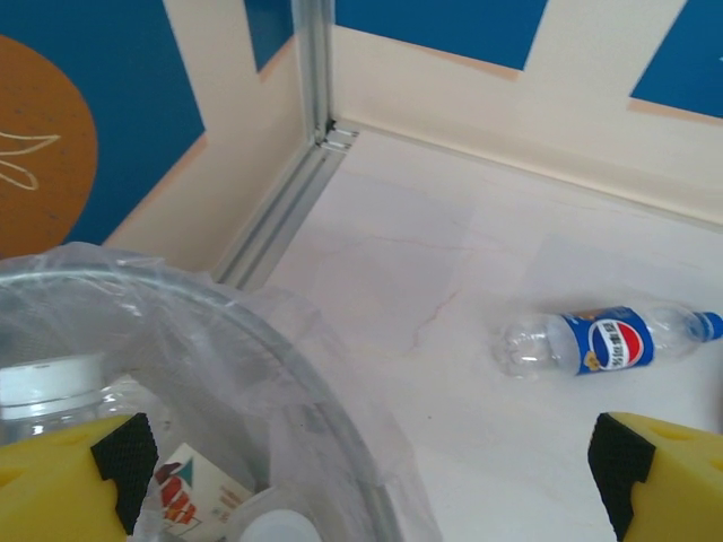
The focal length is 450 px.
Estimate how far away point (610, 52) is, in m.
0.48
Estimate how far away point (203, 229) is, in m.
0.51
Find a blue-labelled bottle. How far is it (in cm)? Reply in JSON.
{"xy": [616, 338], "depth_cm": 41.6}
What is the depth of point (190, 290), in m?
0.17
